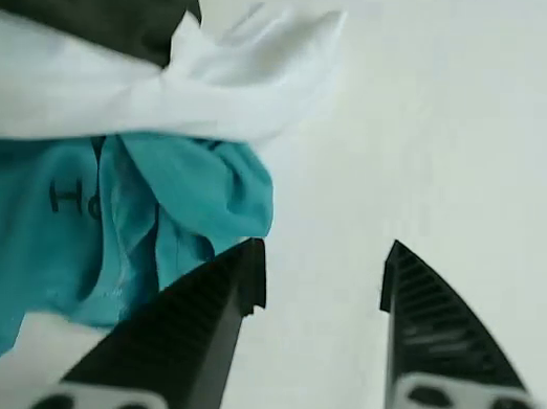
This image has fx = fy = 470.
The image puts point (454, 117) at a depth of 31 cm.
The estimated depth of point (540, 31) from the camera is 34 cm.
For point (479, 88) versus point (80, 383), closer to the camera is point (80, 383).
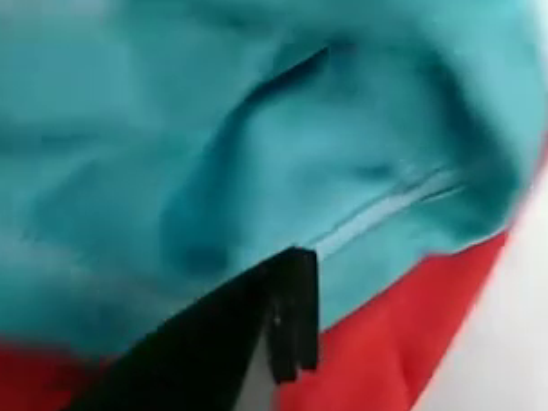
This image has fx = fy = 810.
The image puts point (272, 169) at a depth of 16 cm.
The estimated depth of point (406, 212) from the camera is 18 cm.
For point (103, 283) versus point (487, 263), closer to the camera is point (103, 283).
